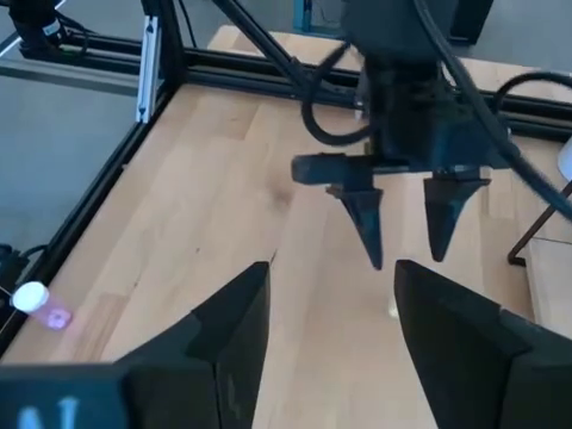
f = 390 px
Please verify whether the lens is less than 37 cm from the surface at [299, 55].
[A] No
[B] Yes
A

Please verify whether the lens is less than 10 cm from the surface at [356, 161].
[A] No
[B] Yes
A

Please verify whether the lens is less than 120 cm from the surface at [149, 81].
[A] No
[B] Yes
B

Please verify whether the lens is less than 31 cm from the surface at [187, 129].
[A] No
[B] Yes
A

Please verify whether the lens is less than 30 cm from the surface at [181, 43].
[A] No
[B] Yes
A

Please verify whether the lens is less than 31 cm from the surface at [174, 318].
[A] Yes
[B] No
B

